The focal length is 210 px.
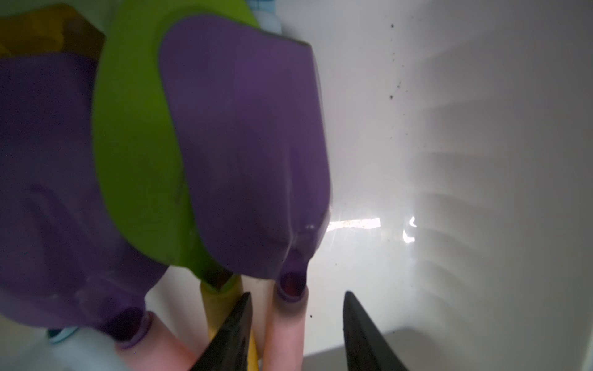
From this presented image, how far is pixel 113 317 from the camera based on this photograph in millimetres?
81

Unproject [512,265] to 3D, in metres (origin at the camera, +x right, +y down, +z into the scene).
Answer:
(0.089, 0.031, 0.085)

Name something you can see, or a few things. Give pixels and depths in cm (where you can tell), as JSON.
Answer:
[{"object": "purple shovel", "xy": [246, 144]}, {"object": "green shovel", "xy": [138, 144], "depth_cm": 6.2}]

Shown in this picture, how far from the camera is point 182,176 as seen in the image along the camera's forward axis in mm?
64

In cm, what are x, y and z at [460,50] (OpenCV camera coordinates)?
(6.6, -5.1, 8.4)

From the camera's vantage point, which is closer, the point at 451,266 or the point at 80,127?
the point at 80,127

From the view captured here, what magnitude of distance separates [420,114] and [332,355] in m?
0.16

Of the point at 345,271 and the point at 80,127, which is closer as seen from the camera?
the point at 80,127

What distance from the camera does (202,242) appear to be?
0.218ft

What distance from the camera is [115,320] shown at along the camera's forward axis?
0.267 feet

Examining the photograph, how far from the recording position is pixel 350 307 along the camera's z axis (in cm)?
8.3

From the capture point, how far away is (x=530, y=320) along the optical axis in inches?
3.27

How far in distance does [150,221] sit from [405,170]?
0.12 m

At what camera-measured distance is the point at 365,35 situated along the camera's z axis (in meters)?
0.10

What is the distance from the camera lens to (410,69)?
3.99 inches

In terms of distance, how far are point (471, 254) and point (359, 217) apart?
0.06 m

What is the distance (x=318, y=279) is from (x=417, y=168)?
84 millimetres

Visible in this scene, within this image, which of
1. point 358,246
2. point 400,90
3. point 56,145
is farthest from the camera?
point 358,246
